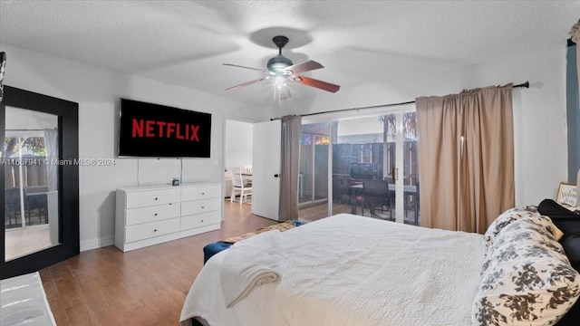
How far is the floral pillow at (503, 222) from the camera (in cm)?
156.2
